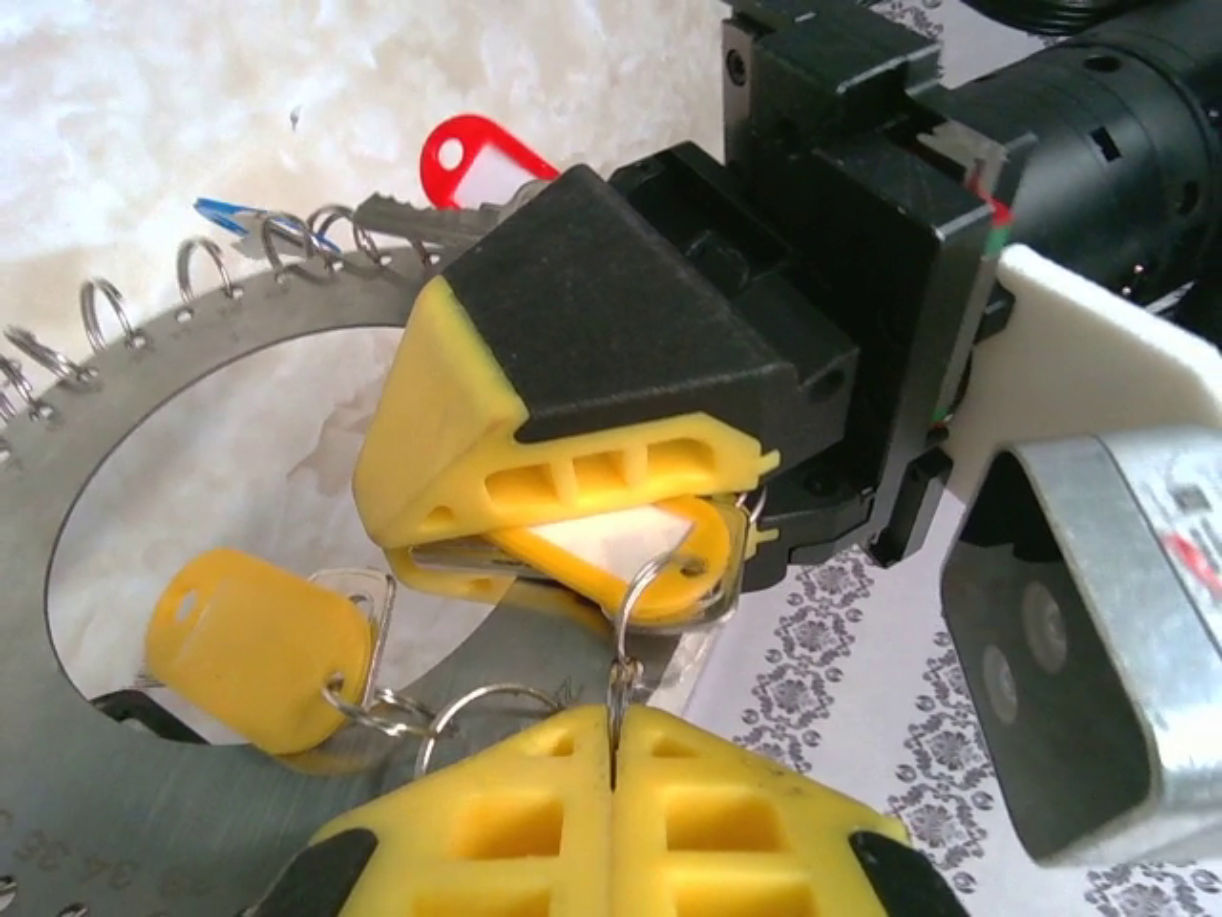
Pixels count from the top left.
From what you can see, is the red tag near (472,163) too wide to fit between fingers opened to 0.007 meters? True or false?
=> true
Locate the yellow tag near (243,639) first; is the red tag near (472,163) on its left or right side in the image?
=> right
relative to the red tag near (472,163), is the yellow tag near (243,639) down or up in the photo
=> down
